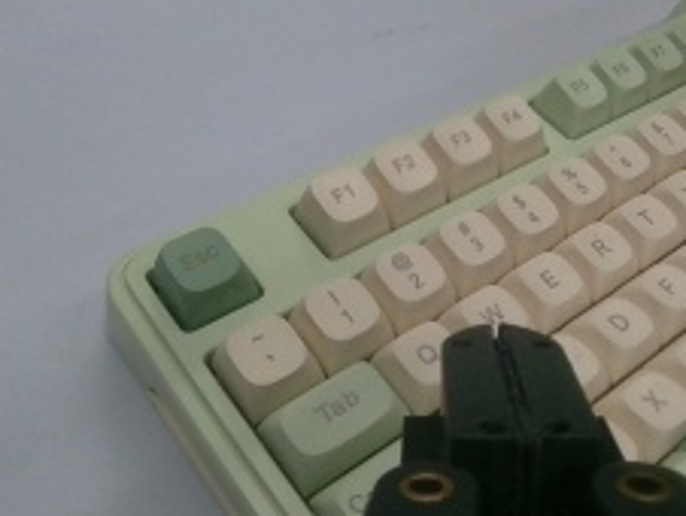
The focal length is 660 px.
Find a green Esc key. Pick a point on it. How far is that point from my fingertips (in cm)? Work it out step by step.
Where the fingertips would meet: pixel (481, 387), depth ≈ 11.4 cm
Green Esc key: pixel (204, 280), depth ≈ 14.1 cm
Forward = object depth - fingertip depth = 14.1 - 11.4 = 2.7 cm
Right of the fingertips ≈ -5.7 cm
Down from the fingertips ≈ -2.1 cm
Distance = √(forward² + right² + down²) = √(2.7² + (-5.7)² + (-2.1)²) = 6.6 cm
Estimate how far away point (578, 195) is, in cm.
17.3
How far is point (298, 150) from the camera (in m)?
0.23
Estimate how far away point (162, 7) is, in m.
0.27
